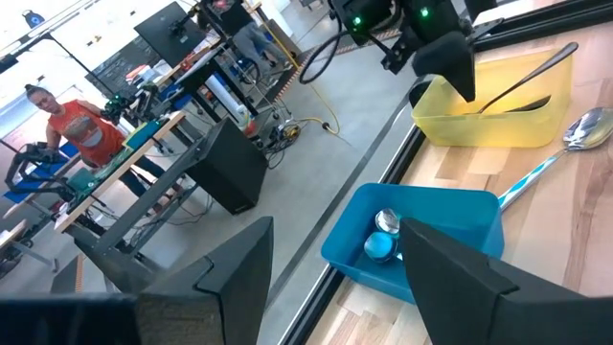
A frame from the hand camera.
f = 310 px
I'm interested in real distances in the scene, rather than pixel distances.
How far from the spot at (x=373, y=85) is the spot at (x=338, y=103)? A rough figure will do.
approx 0.35 m
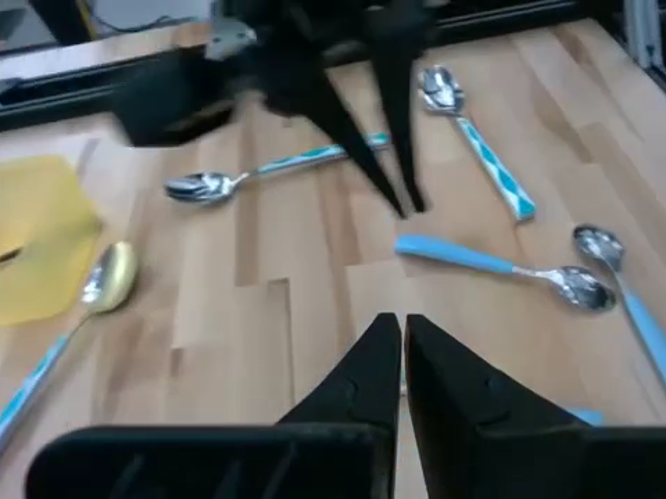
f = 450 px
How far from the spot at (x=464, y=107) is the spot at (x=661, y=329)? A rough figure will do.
approx 0.26 m
